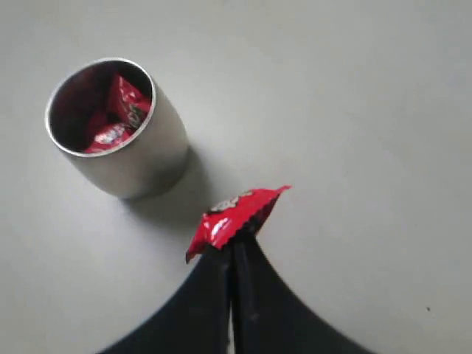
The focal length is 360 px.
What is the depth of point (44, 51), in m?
0.356
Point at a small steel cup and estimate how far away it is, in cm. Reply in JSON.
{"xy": [143, 166], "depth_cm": 22.0}
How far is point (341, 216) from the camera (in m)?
0.241
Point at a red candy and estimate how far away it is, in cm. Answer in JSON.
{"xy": [113, 134], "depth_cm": 22.3}
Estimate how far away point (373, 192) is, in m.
0.244
